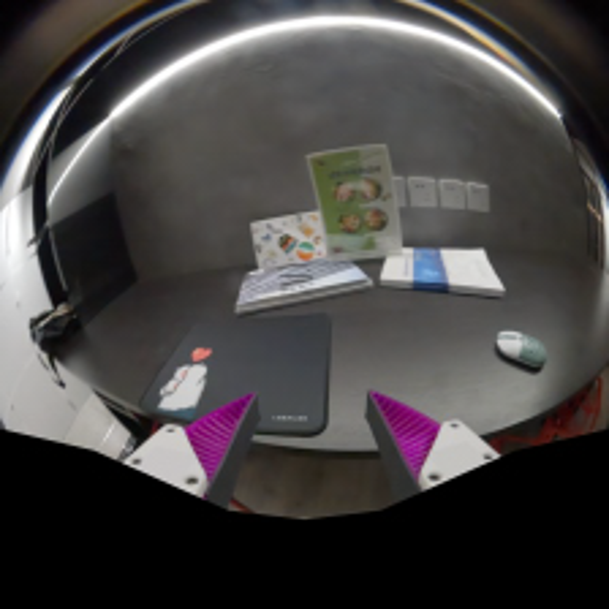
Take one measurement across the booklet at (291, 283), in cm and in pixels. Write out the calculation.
Physical span ≈ 30.0 cm
Edges: (239, 294), (359, 269)
Apparent span = √((359 - 239)² + (294 - 269)²) = 123 px
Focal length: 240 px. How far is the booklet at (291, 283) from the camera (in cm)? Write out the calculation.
Distance from the camera = focal length · physical span / apparent span = 240 · 30.0 / 123 = 58.5 cm
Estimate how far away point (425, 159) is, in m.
0.527
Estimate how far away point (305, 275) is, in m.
0.595
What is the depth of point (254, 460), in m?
1.073
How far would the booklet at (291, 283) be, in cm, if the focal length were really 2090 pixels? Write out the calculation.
Distance from the camera = focal length · physical span / apparent span = 2090 · 30.0 / 123 = 509.8 cm
